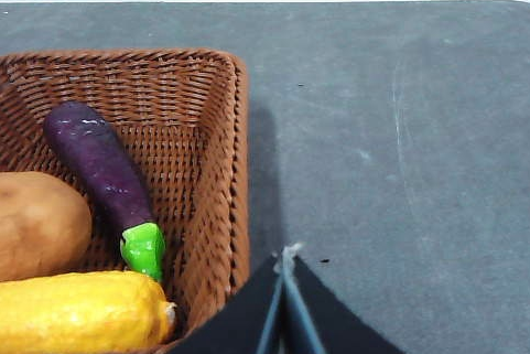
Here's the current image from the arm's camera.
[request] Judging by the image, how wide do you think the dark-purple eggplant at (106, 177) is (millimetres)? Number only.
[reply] 31
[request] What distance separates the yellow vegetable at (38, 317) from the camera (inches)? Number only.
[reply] 7.7
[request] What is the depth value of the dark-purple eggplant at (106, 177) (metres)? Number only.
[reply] 0.281
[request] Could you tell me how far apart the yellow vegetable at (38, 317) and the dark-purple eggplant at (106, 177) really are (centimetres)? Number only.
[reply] 10.0
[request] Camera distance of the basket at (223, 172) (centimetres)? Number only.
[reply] 25.5
